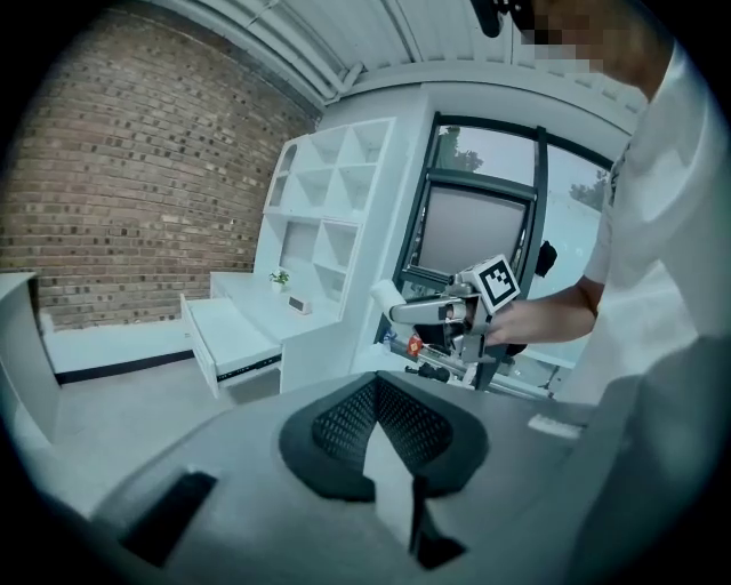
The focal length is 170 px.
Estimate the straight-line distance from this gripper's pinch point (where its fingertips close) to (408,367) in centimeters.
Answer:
124.9

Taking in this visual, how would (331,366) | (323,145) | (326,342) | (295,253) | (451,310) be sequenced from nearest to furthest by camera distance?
(451,310), (326,342), (331,366), (323,145), (295,253)

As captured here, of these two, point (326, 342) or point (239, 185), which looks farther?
point (239, 185)

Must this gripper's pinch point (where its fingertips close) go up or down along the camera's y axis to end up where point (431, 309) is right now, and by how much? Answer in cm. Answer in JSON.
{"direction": "up", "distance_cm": 2.7}

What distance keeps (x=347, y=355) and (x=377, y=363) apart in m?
0.256

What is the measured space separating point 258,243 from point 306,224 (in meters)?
0.441

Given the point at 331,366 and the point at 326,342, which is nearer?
the point at 326,342

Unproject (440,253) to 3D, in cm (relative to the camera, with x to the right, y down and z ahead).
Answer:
(60.7, -31.6, 138.0)

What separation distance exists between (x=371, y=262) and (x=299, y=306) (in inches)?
18.64

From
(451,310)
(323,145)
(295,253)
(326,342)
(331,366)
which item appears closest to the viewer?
(451,310)

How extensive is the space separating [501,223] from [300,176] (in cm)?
159.2

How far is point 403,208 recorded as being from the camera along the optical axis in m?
1.129

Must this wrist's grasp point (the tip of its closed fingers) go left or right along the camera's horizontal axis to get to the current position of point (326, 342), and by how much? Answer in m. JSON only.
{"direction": "left", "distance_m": 0.223}

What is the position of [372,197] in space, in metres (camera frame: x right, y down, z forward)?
(0.022, -0.464, 0.795)

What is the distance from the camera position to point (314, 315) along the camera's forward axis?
2.864 ft

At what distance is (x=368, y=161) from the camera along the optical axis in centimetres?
106.4

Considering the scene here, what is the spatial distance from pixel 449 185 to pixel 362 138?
78.3 cm

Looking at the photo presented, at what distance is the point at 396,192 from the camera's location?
1006 mm

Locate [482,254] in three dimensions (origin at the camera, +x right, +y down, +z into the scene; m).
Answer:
(0.922, -0.293, 1.236)

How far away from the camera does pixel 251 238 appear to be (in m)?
1.340

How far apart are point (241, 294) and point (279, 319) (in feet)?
1.226

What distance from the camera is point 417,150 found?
1026 millimetres

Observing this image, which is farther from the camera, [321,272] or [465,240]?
[465,240]

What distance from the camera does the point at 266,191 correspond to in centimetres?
129.1

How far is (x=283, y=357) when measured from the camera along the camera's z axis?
61.6 centimetres

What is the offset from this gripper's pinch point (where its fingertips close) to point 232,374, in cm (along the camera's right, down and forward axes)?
(-45.3, 22.2, 33.7)

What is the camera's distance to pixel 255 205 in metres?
1.251
